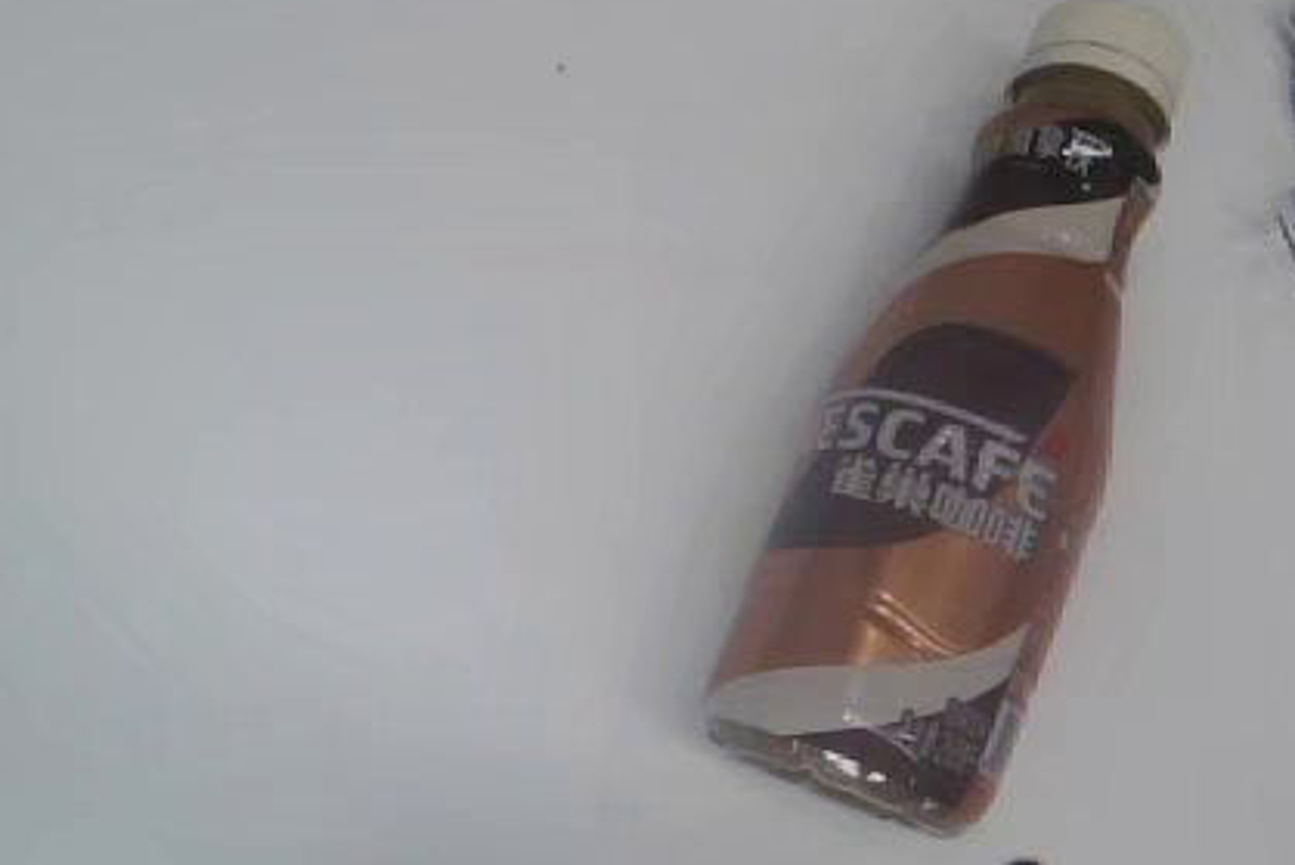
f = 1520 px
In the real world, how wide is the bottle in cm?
5.3
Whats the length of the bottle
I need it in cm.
16.5
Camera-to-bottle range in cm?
26.8
